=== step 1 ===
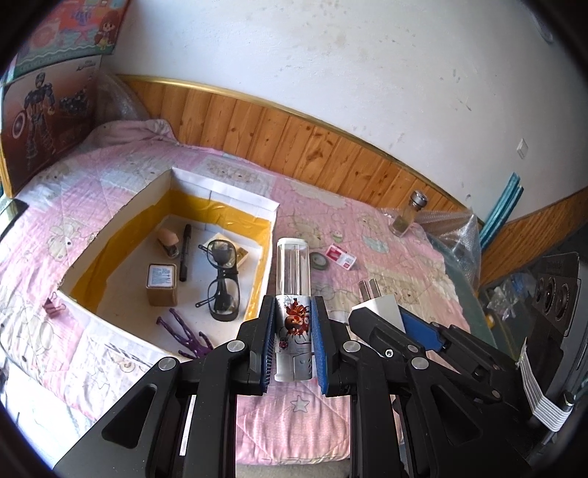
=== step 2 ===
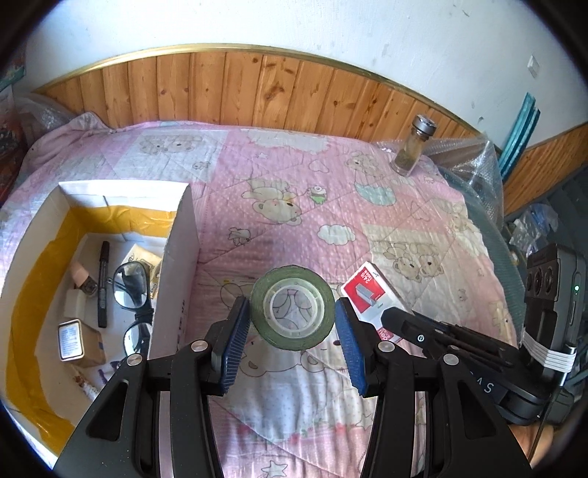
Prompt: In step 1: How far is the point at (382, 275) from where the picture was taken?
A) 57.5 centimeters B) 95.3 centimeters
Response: A

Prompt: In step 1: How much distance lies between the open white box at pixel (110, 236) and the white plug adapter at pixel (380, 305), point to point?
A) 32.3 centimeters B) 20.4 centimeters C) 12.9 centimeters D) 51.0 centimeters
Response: A

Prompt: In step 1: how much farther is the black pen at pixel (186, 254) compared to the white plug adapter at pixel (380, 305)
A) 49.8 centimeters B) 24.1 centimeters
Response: B

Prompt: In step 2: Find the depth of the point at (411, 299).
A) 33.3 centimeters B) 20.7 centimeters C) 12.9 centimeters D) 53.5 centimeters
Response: A

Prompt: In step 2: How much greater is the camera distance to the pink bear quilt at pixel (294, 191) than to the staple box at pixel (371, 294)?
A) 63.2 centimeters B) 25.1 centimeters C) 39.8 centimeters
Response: B

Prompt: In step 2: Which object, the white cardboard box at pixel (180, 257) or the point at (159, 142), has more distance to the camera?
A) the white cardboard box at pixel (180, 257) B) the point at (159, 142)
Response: B

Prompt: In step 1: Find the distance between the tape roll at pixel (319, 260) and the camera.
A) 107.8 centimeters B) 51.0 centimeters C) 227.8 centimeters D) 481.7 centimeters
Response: B

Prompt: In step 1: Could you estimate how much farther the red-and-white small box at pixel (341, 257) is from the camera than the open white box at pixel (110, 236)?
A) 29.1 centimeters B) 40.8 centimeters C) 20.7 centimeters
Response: A

